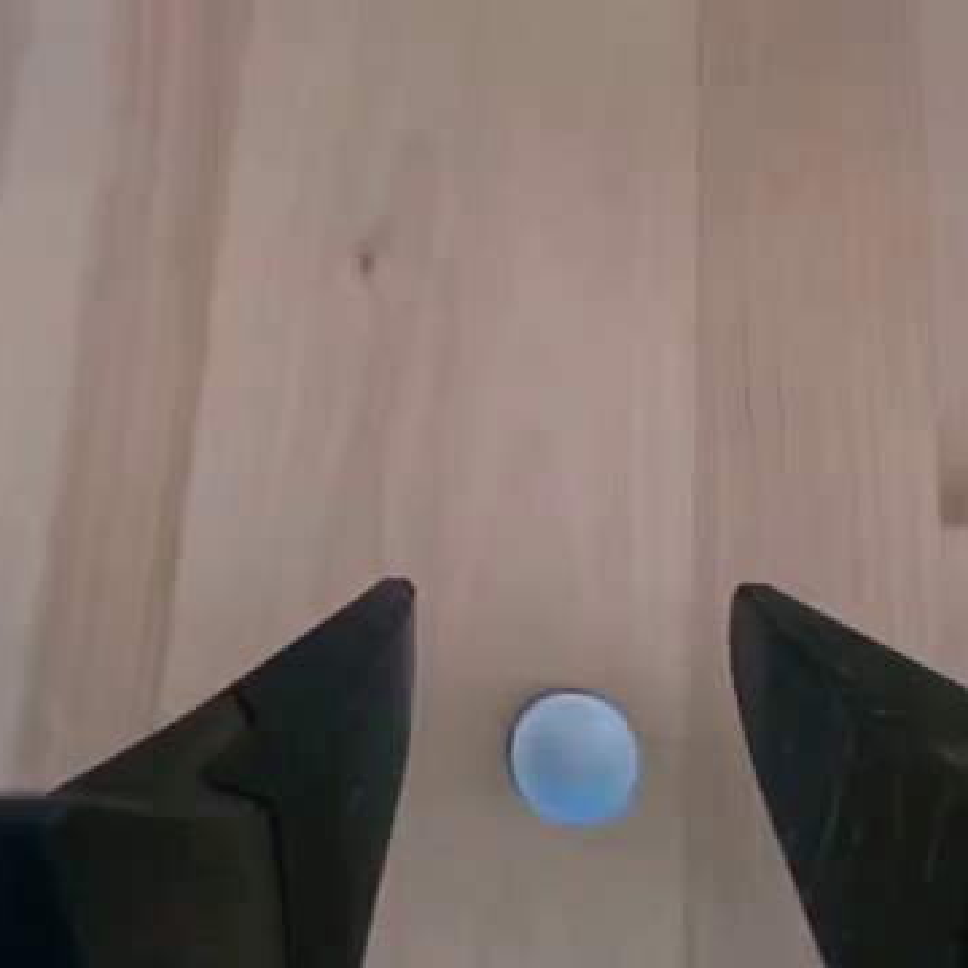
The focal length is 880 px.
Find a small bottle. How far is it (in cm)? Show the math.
Pixel: (574, 756)
Edge pixels: (572, 689), (572, 826)
Apparent size = 826 - 689 = 137 px
True size ≈ 2.2 cm
Distance from the camera = focal length × true size / apparent size = 880 × 2.2 / 137 = 14.1 cm
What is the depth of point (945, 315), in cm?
16.6
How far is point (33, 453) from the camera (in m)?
0.158
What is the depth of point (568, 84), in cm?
17.5
